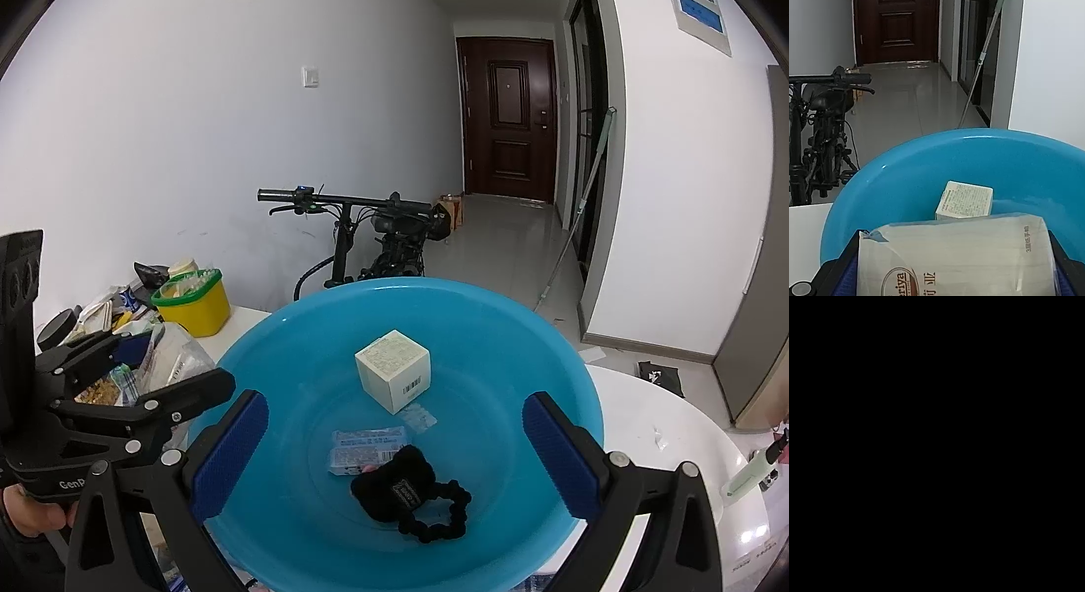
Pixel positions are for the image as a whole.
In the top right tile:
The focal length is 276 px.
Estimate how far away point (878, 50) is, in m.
3.697
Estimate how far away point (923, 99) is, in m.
2.768
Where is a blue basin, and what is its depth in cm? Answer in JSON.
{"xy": [1067, 173], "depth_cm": 35.2}
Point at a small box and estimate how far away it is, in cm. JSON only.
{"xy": [964, 200], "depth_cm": 31.6}
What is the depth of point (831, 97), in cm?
107.5
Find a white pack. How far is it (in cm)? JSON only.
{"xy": [958, 292], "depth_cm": 8.5}
